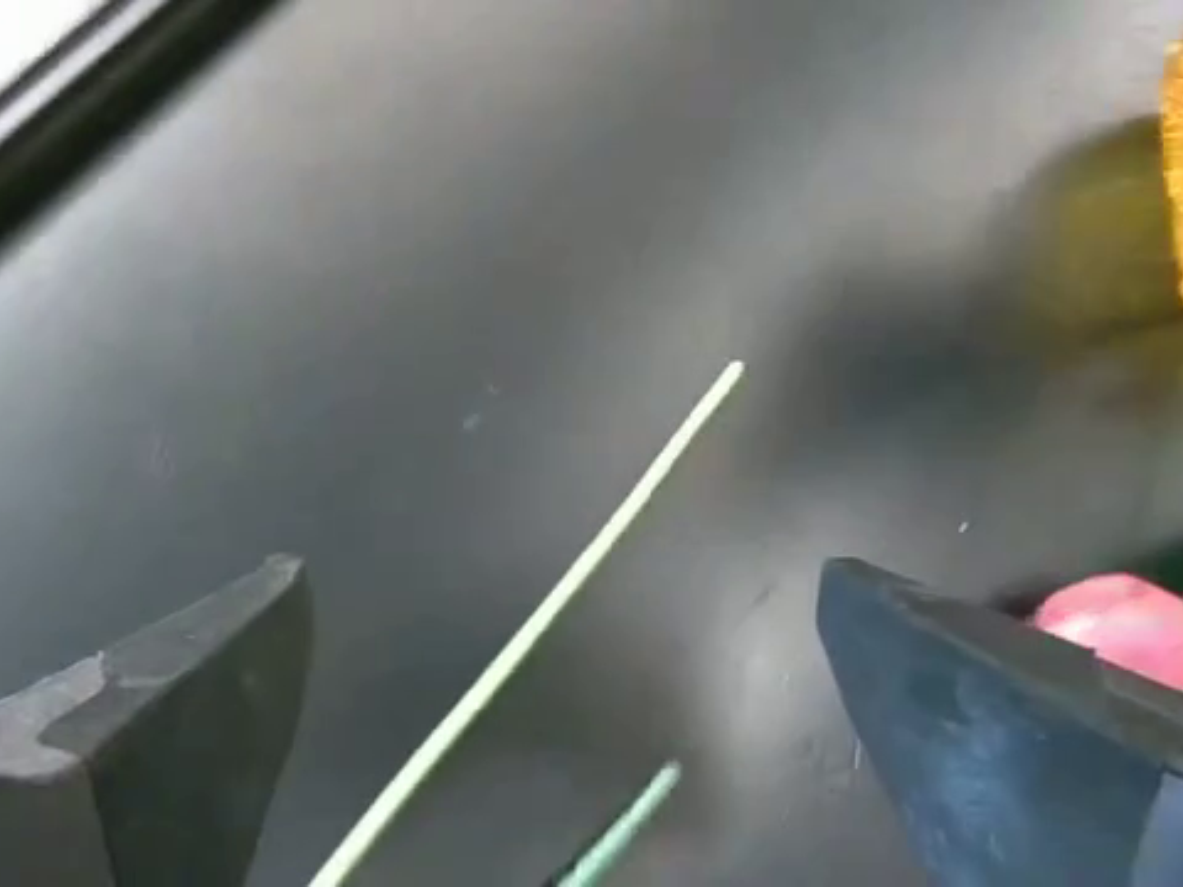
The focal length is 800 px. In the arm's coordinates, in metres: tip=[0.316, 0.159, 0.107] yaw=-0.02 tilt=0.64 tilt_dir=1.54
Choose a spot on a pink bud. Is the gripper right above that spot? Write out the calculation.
Pink bud: at (1122, 629)
Spot straight below the gripper: (537, 637)
Gap right in the picture: about 0.134 m
Gap up in the picture: about -0.001 m
Picture right, in the arm's axes = (cos(yaw), sin(yaw)) = (cos(-0.02), sin(-0.02)) = (1.000, -0.020)
Picture up, in the arm's axes = (-sin(yaw), cos(yaw)) = (0.020, 1.000)
Move = gap right * picture right + gap up * picture up = 0.134 * (1.000, -0.020) + (-0.001) * (0.020, 1.000) = (0.134, -0.004) m
Target = tip + move = (0.316, 0.159) + (0.134, -0.004) = (0.450, 0.155) m
Length of the move = sqrt(0.134^2 + (-0.004)^2) = 0.134 m
Lined up (within 0.02 m)? 0.134 >= 0.02, so no
